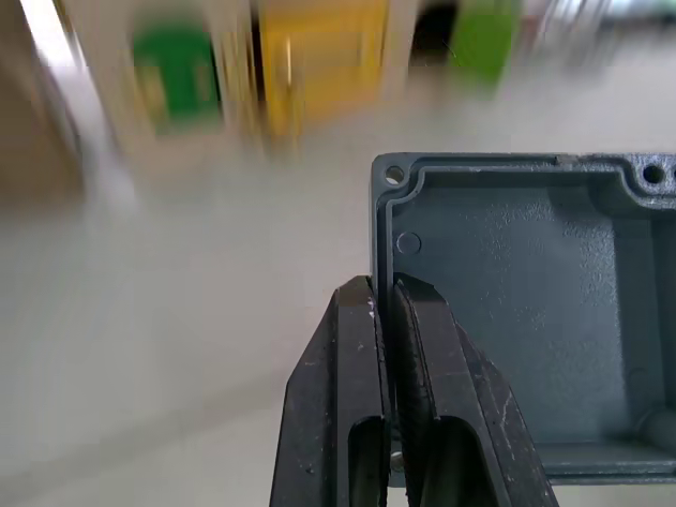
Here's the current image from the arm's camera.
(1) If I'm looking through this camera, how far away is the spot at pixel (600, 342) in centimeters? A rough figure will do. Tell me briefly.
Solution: I'd estimate 11 cm.
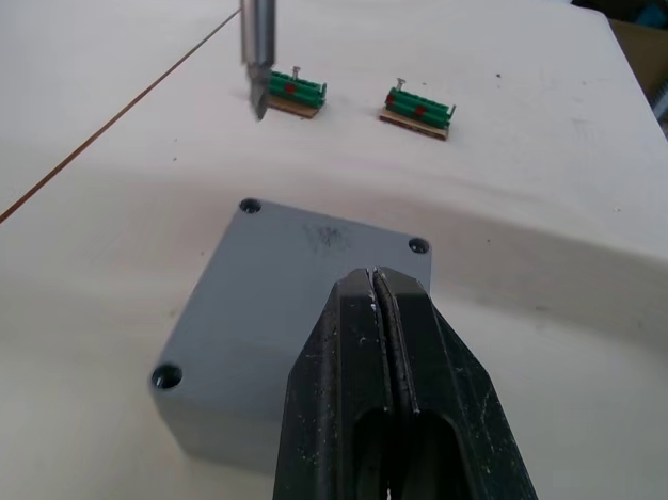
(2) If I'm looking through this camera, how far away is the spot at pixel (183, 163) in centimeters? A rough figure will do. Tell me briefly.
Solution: I'd estimate 24 cm.
